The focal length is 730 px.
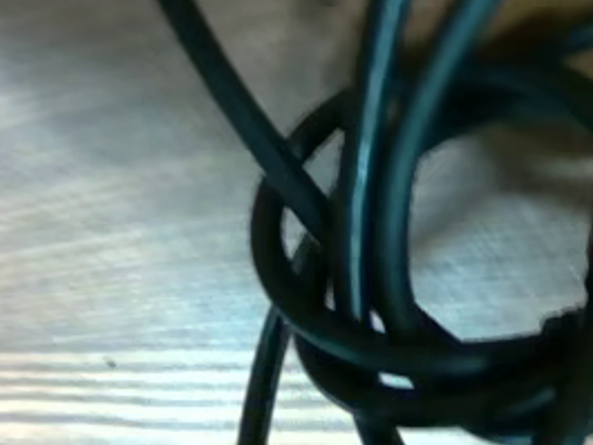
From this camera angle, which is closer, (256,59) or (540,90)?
(540,90)

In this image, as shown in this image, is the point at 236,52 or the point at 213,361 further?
the point at 213,361

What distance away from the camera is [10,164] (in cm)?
16.8

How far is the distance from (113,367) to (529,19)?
0.419 feet

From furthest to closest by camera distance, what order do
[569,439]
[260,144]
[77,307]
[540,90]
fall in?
[77,307] → [260,144] → [540,90] → [569,439]

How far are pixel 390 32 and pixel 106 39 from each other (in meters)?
0.060

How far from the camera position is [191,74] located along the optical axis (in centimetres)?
14.0

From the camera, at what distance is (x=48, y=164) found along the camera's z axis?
0.538ft

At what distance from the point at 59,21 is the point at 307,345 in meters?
0.080

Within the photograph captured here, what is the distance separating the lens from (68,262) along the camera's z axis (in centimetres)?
17.5

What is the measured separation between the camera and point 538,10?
0.110 meters

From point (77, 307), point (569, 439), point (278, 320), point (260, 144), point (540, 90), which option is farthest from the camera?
point (77, 307)

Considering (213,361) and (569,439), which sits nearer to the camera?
(569,439)

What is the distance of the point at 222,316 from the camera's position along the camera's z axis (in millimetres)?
163

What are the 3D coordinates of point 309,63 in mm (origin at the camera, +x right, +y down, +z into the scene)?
(3, -28, 130)

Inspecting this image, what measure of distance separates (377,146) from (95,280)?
8.9 centimetres

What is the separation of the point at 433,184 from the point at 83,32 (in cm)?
7.2

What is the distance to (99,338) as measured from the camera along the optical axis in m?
0.181

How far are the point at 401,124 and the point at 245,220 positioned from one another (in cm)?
5.1

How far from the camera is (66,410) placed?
7.83 inches

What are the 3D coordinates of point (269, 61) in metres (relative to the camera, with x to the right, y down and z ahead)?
(-0.004, -0.028, 0.133)

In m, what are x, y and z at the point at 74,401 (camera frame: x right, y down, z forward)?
(-0.056, 0.046, 0.196)

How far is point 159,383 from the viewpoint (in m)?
0.180
